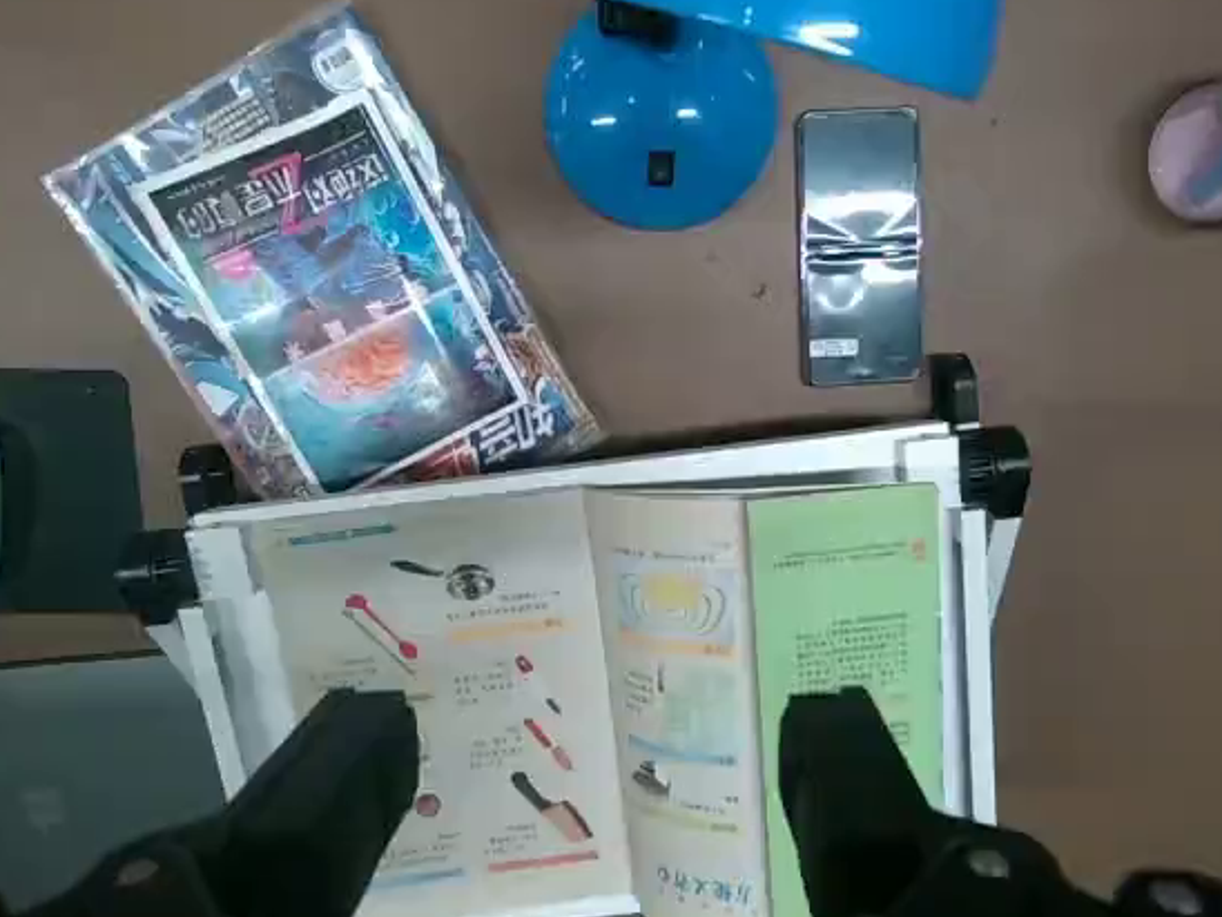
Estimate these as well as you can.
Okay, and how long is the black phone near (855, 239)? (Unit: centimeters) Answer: 16.8
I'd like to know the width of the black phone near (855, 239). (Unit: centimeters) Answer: 7.6
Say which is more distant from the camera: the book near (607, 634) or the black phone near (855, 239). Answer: black phone
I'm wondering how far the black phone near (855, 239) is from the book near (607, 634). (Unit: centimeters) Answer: 28.3
